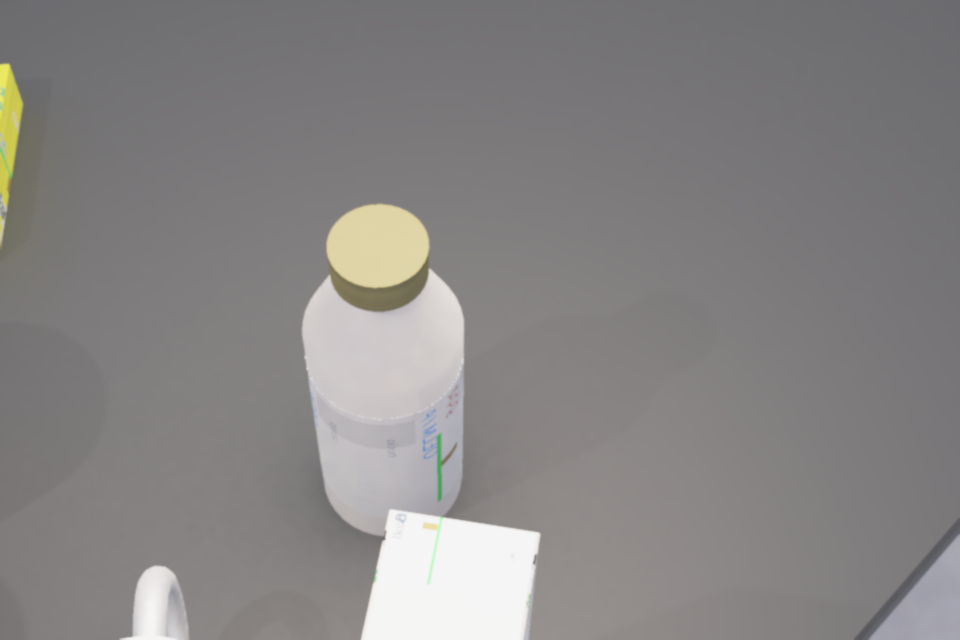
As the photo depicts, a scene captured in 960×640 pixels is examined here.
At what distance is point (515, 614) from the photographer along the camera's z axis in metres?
0.393

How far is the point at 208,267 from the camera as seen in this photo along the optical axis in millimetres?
636

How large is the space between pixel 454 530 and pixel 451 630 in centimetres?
2.7

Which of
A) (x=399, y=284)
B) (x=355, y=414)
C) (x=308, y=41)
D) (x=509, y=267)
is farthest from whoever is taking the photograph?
(x=308, y=41)

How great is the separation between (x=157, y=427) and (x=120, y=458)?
1.8 cm

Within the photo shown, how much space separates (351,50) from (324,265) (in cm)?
11.7

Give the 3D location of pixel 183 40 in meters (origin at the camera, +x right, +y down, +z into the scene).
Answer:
(-0.132, -0.124, 0.703)

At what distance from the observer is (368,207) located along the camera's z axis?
0.473 meters

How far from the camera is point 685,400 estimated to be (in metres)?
0.605

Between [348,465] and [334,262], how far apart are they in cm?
9.8

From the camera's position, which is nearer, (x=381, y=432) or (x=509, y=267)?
(x=381, y=432)

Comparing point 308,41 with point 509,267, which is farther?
point 308,41

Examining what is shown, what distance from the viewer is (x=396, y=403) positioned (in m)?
0.493

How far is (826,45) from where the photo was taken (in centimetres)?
70.7

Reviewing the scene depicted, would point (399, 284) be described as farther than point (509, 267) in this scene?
No

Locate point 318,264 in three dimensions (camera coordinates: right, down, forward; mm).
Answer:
(-65, -22, 638)

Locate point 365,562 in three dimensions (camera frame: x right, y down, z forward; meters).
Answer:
(-0.041, 0.087, 0.567)

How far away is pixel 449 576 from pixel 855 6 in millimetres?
423

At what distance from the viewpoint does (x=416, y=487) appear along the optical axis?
544 millimetres

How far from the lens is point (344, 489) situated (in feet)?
1.813

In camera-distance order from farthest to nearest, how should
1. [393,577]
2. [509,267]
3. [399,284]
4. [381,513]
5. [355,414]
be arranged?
[509,267] > [381,513] > [355,414] > [399,284] > [393,577]

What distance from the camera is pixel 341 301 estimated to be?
0.475 meters

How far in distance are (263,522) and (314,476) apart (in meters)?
0.026
